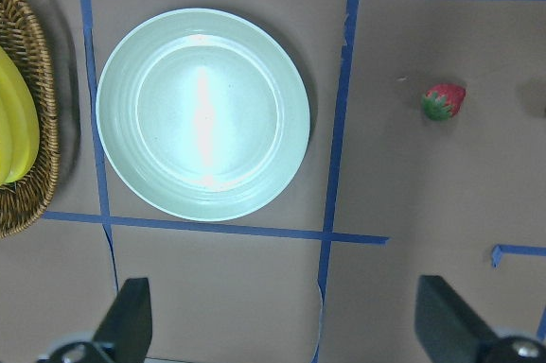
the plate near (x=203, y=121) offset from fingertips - left 6.2 centimetres / up 3.8 centimetres / forward 27.4 centimetres
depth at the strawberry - 37.0 centimetres
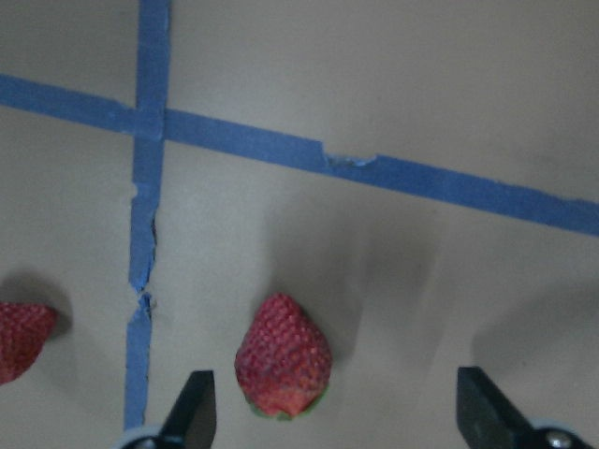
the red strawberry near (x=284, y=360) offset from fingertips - left 1.7 centimetres / up 2.0 centimetres / back 2.7 centimetres
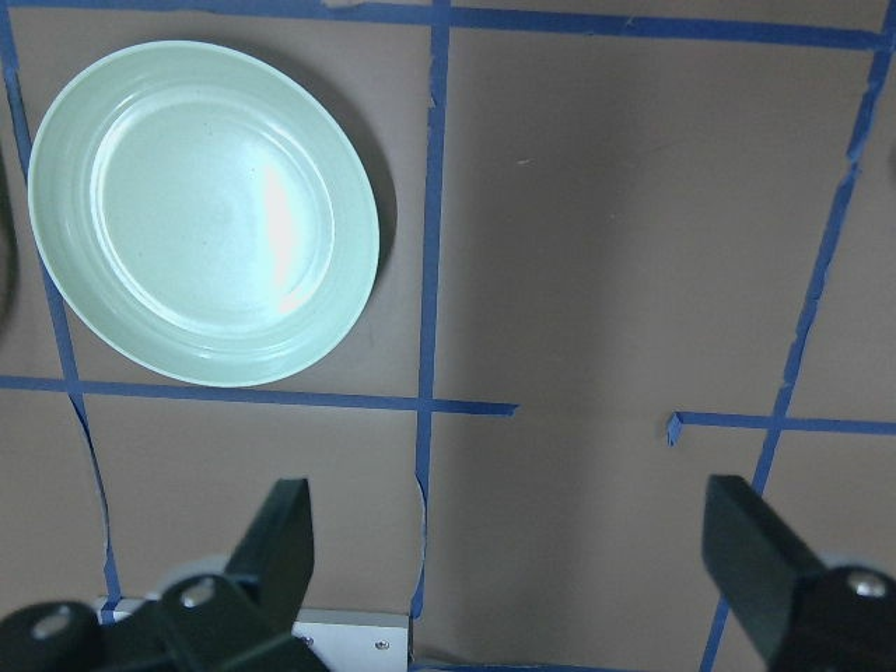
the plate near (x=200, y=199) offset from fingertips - left 16.7 centimetres / up 6.9 centimetres / forward 23.8 centimetres
